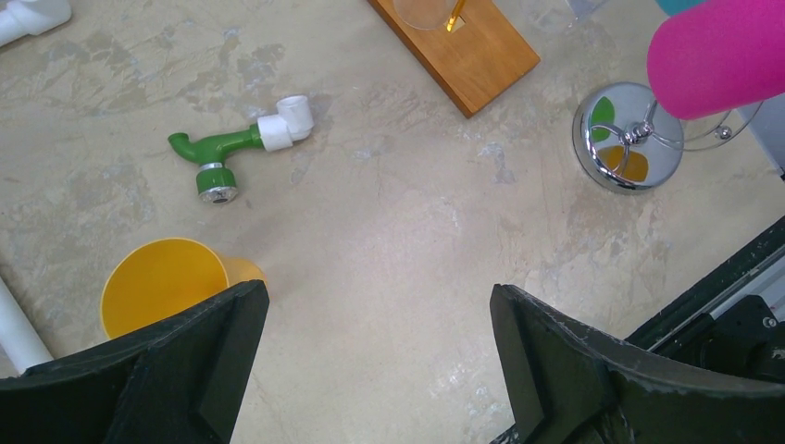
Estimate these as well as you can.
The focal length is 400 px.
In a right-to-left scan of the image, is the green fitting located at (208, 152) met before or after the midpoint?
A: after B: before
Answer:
A
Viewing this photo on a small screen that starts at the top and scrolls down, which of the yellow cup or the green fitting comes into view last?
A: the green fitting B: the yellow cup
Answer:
B
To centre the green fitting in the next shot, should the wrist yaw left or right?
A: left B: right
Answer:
A
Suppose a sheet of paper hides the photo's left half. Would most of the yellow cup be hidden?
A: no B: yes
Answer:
B
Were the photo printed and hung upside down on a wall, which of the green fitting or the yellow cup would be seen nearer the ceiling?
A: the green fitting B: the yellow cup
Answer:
B
